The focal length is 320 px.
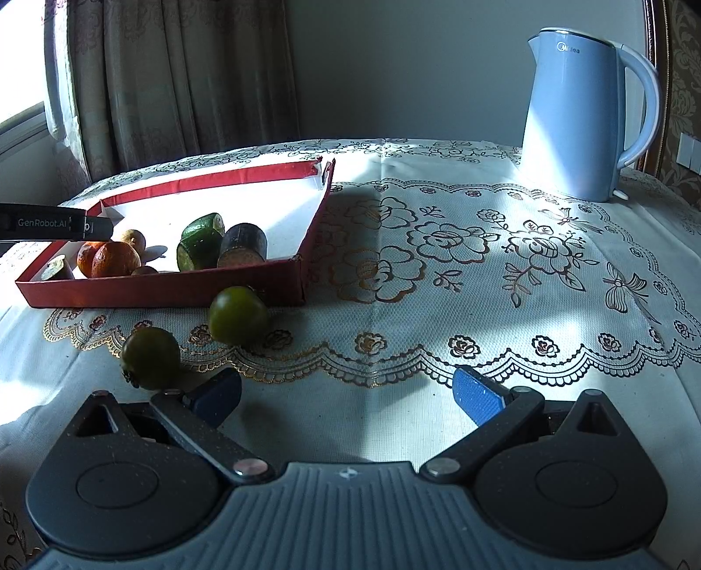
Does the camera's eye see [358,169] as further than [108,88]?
No

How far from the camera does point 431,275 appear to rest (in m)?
0.23

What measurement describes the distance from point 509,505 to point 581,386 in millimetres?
144

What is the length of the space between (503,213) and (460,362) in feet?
0.69

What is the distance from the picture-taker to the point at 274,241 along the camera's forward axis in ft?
0.90

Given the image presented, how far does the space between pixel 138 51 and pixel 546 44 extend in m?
0.92

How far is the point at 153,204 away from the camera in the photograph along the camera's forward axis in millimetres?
353

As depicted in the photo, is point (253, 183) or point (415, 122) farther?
point (415, 122)

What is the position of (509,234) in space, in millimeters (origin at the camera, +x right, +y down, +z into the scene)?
(145, -51, 265)

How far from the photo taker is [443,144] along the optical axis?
0.53m

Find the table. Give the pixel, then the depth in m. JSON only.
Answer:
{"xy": [482, 307], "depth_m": 0.198}

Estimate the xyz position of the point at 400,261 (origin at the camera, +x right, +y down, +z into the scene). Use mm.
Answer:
(40, -22, 239)

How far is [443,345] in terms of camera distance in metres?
0.18

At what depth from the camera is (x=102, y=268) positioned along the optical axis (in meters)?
0.21

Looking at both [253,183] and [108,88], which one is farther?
[108,88]

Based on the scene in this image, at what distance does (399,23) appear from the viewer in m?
0.85

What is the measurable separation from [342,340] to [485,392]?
0.10 m

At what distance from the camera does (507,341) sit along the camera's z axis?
0.574 ft
